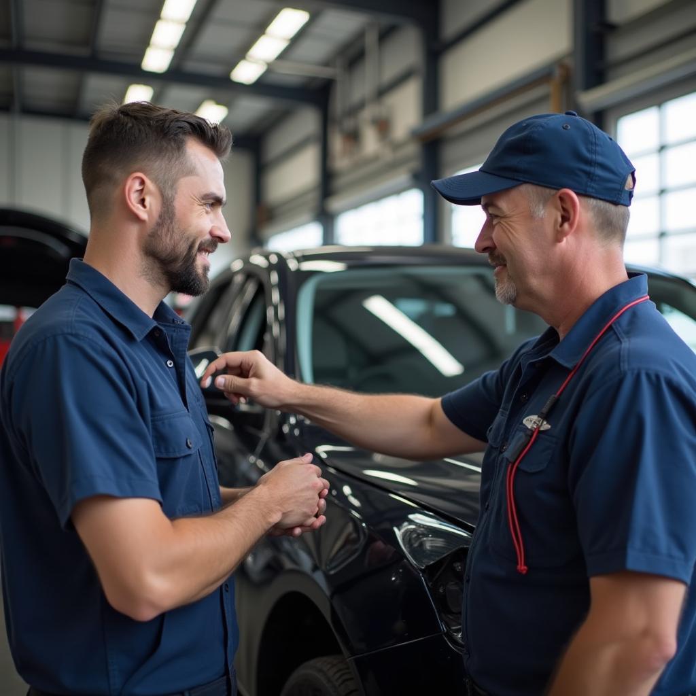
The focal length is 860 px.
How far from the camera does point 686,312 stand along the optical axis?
9.55 ft

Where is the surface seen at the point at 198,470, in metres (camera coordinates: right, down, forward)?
(-0.27, 0.22, 1.56)

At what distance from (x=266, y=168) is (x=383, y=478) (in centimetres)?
1826

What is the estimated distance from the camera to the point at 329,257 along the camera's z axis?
3.02m

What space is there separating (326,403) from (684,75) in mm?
6002

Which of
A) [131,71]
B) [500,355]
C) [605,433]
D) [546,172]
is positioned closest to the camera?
[605,433]

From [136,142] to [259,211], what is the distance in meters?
18.1

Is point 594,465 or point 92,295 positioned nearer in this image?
point 594,465

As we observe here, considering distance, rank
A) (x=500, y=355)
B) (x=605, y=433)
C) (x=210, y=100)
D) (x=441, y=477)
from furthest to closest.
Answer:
(x=210, y=100)
(x=500, y=355)
(x=441, y=477)
(x=605, y=433)

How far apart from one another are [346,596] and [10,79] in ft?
55.9

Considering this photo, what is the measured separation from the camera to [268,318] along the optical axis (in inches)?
110

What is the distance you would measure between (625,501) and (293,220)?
54.6 feet

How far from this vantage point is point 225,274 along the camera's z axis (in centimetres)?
358

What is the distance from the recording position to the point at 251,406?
2768mm

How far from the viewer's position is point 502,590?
1368mm

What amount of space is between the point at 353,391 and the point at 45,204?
57.0 feet

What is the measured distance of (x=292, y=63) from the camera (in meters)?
14.5

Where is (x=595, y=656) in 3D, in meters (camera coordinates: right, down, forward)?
(0.32, 0.40, 1.13)

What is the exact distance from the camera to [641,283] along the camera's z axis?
1.41 metres

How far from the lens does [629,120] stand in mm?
7977

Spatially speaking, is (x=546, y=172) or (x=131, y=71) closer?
(x=546, y=172)

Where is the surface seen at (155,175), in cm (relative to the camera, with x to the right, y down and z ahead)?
(-34, -31, 155)

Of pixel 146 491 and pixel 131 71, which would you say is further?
pixel 131 71
